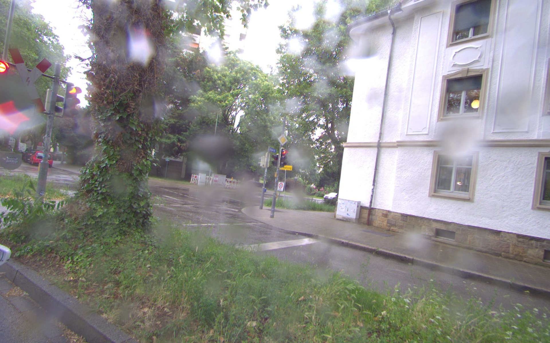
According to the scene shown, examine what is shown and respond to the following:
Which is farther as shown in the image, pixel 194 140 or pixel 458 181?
pixel 194 140

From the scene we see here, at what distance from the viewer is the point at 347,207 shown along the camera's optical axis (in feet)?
46.1

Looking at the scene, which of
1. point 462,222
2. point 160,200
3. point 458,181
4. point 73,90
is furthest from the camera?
point 458,181

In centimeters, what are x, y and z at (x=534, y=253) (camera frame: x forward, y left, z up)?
(897, -820, -229)

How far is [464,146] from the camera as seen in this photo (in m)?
10.7

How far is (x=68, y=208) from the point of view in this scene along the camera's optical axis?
304 inches

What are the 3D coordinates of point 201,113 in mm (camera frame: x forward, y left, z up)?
(35503, 9367, 7971)

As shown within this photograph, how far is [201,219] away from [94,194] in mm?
5640

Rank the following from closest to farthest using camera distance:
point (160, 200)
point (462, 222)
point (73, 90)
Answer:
point (160, 200)
point (73, 90)
point (462, 222)

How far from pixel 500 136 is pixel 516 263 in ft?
13.7

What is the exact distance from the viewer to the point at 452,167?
36.6ft

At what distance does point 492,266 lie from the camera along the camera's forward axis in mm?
7927

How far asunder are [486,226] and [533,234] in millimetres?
1254

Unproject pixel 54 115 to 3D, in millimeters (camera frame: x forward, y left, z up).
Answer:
(6901, 5422, 1488)

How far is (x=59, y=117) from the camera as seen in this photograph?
22.9 feet

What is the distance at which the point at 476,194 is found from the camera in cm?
1031

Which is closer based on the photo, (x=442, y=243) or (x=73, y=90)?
(x=73, y=90)

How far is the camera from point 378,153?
1342cm

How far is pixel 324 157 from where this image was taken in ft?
71.3

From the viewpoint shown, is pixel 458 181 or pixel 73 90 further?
pixel 458 181

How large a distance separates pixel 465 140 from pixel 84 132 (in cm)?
4183

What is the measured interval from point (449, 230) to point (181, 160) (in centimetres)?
4266

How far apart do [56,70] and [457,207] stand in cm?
1323
